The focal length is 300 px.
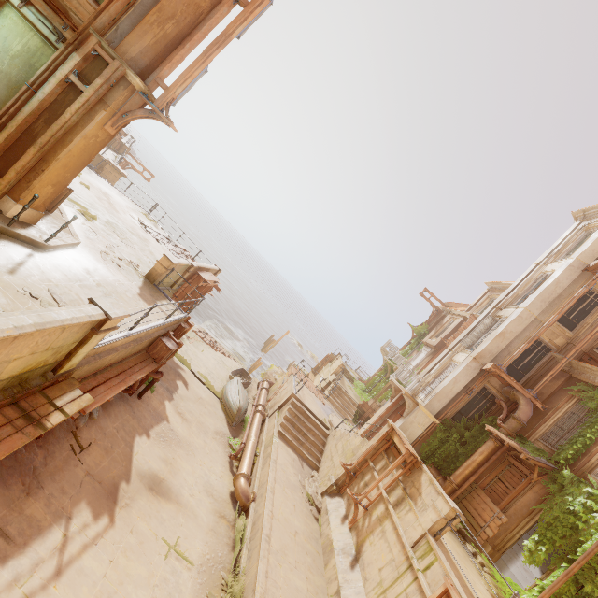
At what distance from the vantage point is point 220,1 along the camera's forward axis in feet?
23.9

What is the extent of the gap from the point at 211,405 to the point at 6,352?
13.2 meters

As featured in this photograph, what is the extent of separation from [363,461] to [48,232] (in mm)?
13709

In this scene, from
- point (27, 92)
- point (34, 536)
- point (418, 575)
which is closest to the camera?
point (34, 536)

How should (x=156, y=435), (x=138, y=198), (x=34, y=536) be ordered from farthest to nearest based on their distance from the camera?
(x=138, y=198), (x=156, y=435), (x=34, y=536)

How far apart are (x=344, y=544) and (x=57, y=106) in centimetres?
1500

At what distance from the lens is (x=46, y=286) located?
6547 millimetres

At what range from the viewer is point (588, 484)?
420 inches

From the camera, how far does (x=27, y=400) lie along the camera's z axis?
4.86 m

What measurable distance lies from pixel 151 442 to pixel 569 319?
67.9 feet

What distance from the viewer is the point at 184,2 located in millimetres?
7020

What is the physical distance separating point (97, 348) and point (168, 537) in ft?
17.2

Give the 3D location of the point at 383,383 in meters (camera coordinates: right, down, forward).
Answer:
(8.55, 8.55, 30.23)

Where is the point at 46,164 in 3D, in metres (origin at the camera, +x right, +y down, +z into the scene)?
(-5.99, -3.18, 7.09)

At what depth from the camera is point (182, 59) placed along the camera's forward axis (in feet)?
24.4

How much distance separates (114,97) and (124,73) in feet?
1.92

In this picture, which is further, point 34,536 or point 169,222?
point 169,222

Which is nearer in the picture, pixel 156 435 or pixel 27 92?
pixel 27 92

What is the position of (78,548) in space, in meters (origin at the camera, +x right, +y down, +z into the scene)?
(-4.16, 4.73, 5.65)

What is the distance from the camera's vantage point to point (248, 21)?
727 cm

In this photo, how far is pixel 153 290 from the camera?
1117 cm

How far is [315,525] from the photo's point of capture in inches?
443

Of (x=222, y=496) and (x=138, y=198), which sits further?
(x=138, y=198)
